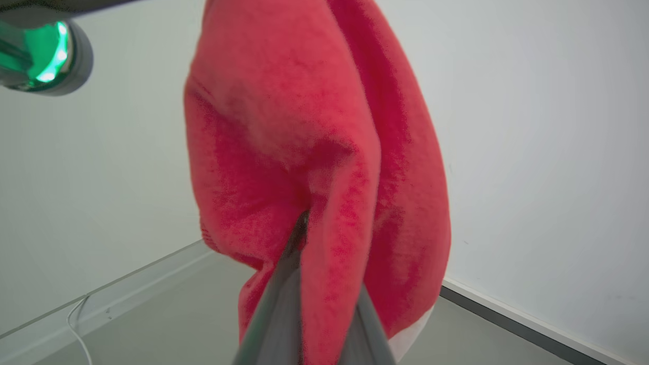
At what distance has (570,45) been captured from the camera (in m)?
0.42

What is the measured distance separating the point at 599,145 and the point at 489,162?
0.18 meters

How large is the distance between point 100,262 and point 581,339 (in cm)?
110.4

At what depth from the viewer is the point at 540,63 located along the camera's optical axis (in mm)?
456

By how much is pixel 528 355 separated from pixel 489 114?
1.777 feet

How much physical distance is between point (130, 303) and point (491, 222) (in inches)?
34.14

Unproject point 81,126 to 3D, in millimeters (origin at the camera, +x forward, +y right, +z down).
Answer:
(481, -476, -111)

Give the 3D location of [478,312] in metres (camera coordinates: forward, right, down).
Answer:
(0.645, 0.408, 0.344)

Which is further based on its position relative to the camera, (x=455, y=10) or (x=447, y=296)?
(x=447, y=296)

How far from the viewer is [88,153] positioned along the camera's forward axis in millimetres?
504

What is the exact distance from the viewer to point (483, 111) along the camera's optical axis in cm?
54.1

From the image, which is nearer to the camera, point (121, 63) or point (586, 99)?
point (586, 99)

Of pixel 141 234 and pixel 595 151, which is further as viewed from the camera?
pixel 141 234

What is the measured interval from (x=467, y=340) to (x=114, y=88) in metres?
0.96

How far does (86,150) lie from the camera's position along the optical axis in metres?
0.50

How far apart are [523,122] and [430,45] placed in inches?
9.84

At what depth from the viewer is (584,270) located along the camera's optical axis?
1.607ft

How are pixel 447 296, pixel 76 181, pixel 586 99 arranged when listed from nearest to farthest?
pixel 586 99
pixel 76 181
pixel 447 296

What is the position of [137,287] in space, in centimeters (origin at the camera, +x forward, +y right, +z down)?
(59.8, -46.7, 25.9)

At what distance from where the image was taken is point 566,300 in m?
0.53

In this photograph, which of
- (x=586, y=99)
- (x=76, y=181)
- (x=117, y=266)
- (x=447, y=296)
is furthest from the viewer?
(x=447, y=296)

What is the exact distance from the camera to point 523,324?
59.4 cm

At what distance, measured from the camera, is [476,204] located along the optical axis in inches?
23.97
